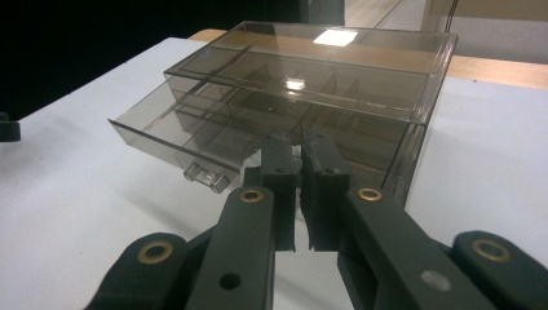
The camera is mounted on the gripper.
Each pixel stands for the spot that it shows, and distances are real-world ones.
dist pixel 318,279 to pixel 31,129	496 millimetres.
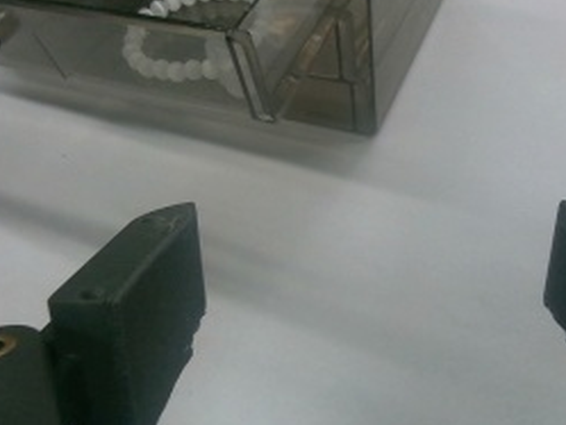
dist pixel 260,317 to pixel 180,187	77 millimetres.
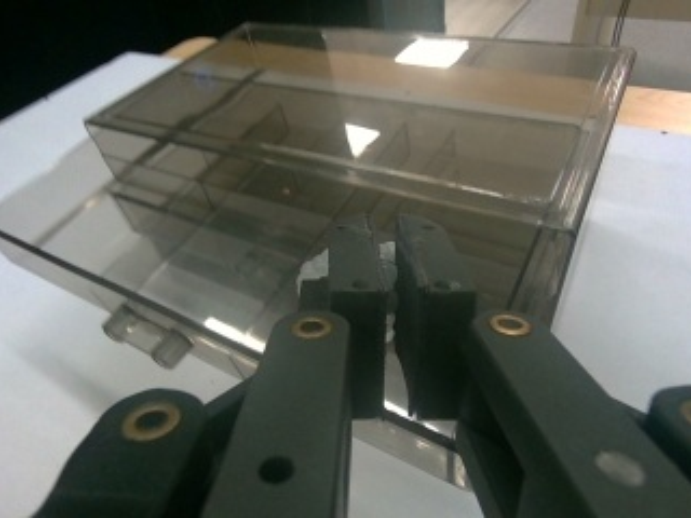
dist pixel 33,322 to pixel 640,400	333 millimetres.
